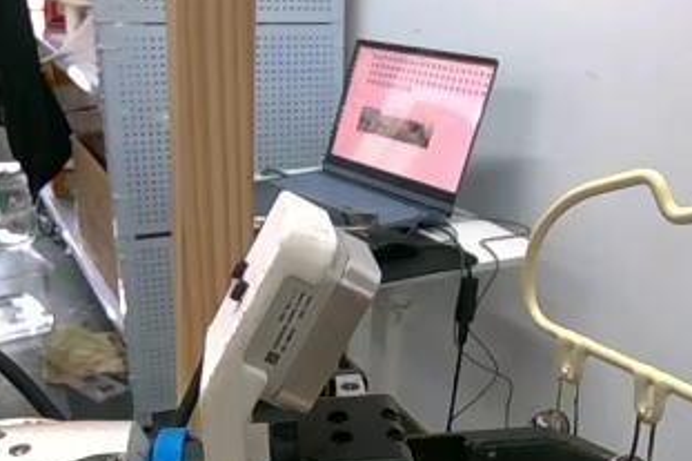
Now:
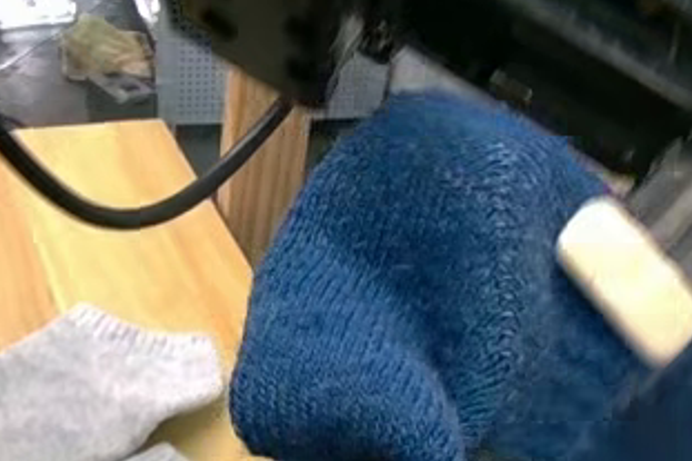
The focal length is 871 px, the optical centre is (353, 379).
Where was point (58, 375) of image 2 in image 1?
out of view
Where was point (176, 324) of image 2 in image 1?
out of view
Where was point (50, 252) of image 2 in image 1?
out of view
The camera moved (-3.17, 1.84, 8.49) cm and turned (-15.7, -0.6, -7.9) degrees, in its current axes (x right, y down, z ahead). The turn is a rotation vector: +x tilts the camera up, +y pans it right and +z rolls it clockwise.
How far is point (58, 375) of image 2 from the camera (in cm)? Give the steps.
Match in image 1: out of view, so can't triangulate
Depth by eye ~ 37.4 cm
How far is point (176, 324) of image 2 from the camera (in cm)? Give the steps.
Match in image 1: out of view, so can't triangulate
Depth by eye ~ 42.1 cm
